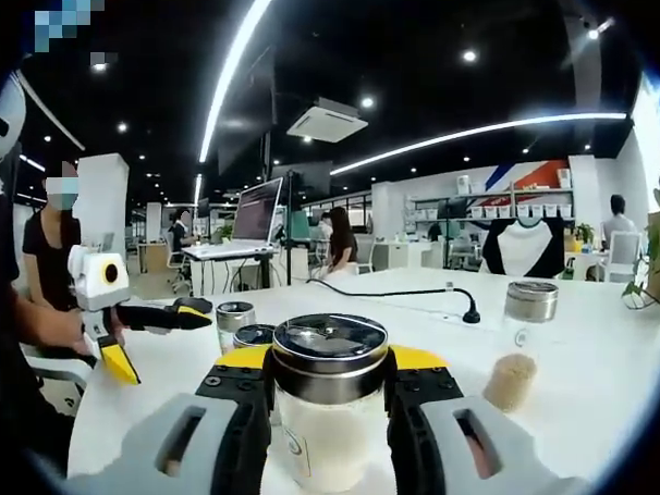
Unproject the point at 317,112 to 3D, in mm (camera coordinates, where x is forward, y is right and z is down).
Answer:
(2671, -164, -1777)

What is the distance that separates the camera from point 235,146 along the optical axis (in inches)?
32.05

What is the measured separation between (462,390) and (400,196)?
5.865 meters

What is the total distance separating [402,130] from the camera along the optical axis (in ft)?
12.106

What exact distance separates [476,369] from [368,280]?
0.618 m

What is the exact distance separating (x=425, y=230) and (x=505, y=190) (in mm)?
2229

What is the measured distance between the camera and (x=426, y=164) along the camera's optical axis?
5.179 meters

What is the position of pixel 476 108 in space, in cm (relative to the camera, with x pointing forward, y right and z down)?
(258.8, 230.1, -217.8)

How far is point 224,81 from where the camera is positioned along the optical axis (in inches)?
69.35

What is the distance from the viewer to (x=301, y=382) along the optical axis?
85 mm

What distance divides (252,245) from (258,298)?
0.269 meters

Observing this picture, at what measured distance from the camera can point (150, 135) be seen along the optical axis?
9.647ft

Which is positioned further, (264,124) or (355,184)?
(355,184)

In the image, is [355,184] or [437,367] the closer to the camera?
[437,367]

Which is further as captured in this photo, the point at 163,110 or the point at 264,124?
the point at 163,110

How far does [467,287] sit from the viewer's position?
25.16 inches

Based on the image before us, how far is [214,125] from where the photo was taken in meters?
2.701
